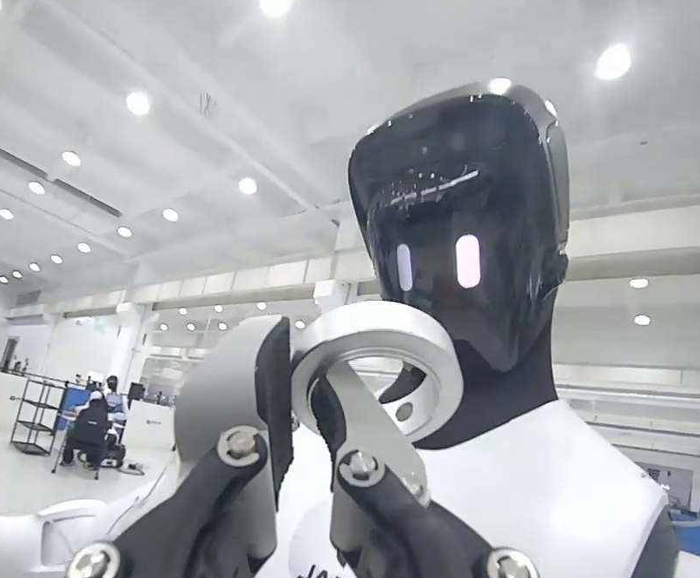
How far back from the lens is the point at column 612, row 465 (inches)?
10.9
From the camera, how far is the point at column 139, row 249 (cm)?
776.0
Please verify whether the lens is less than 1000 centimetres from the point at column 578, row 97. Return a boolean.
True
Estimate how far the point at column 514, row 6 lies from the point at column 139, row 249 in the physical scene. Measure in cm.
679.2
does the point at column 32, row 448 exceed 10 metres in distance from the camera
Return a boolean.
False
